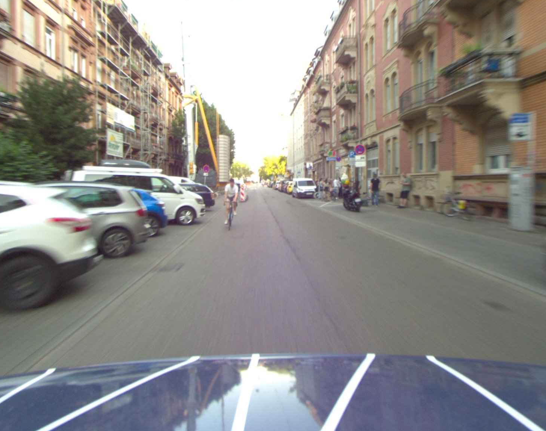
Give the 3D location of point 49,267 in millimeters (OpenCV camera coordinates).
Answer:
(-2764, 633, 4150)

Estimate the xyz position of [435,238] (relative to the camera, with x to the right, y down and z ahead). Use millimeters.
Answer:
(4312, 560, 9417)

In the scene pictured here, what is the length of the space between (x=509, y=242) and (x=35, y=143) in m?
16.3

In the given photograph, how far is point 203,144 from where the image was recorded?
4510cm

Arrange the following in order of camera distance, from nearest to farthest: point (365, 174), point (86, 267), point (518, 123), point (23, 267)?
point (23, 267) < point (86, 267) < point (518, 123) < point (365, 174)

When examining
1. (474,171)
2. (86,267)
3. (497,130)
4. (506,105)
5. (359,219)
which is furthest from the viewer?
(359,219)

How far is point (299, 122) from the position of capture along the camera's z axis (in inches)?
2393

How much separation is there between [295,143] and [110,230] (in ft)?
204

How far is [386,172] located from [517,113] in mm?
10988

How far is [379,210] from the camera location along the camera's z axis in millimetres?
17645

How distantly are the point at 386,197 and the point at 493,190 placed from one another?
910cm

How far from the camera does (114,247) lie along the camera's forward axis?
695 cm

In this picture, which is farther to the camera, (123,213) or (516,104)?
(516,104)

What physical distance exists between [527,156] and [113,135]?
84.3 ft

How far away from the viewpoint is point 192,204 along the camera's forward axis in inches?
493

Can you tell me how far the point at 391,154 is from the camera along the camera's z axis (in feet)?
64.2

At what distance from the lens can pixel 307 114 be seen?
49.9 m

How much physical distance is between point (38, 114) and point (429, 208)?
17.1m

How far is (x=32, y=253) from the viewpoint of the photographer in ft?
13.2

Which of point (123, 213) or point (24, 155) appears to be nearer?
point (123, 213)

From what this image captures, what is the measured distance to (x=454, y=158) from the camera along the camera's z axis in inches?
522

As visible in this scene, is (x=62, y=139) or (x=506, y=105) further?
(x=62, y=139)

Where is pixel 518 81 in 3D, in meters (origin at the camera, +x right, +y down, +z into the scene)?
(7.06, -3.91, 9.84)
